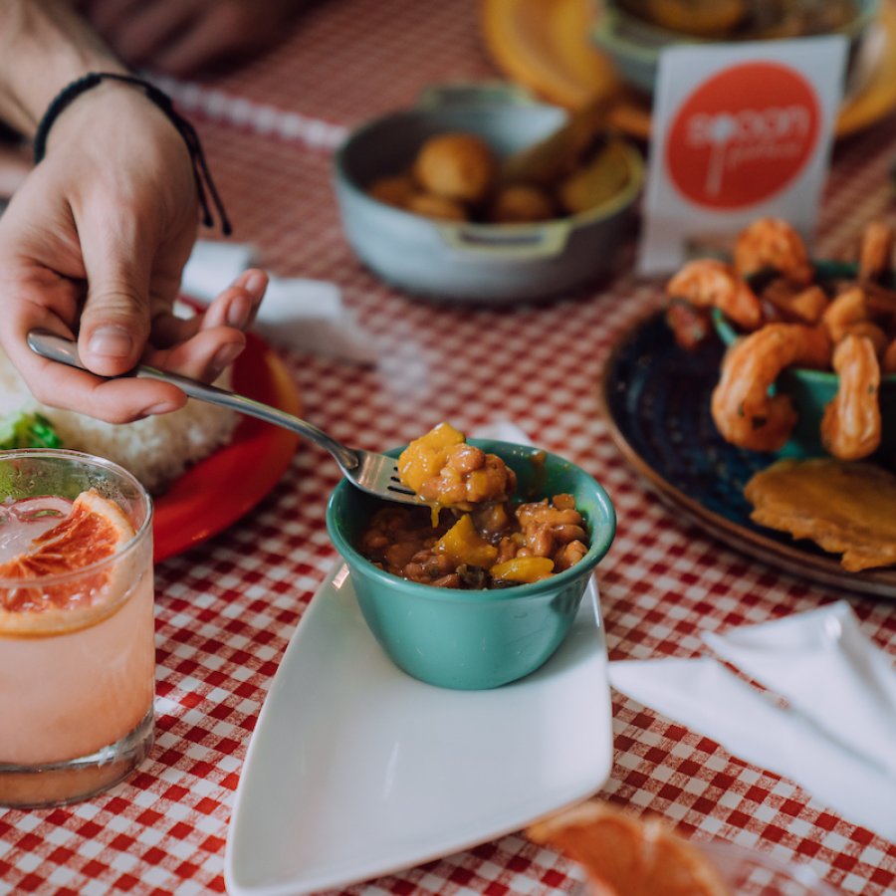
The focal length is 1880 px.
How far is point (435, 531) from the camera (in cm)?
64.7
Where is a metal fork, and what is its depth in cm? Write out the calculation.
Position in the image: (347, 458)
Edges: (34, 330), (419, 500)
Apparent span = √((419 - 34)² + (500 - 330)²) = 421 px
Actual span ≈ 15.0 cm
Distance = focal length × actual span / apparent span = 1880 × 15.0 / 421 = 67.0 cm
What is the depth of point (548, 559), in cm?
61.9
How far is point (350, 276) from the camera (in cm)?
90.8
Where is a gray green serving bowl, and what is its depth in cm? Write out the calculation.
Position in the image: (474, 243)
Edges: (334, 168), (617, 246)
Apparent span = √((617 - 334)² + (246 - 168)²) = 294 px
Actual span ≈ 13.6 cm
Distance = focal length × actual span / apparent span = 1880 × 13.6 / 294 = 87.0 cm
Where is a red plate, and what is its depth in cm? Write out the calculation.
Position in the image: (232, 461)
Edges: (166, 559), (286, 369)
Apparent span = √((286 - 166)² + (559 - 369)²) = 225 px
Actual span ≈ 8.6 cm
Distance = focal length × actual span / apparent span = 1880 × 8.6 / 225 = 71.9 cm
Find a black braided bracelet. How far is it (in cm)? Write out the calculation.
Position in the image: (165, 108)
Edges: (62, 90), (229, 221)
Apparent span = √((229 - 62)² + (221 - 90)²) = 212 px
Actual span ≈ 8.8 cm
Distance = focal length × actual span / apparent span = 1880 × 8.8 / 212 = 78.0 cm
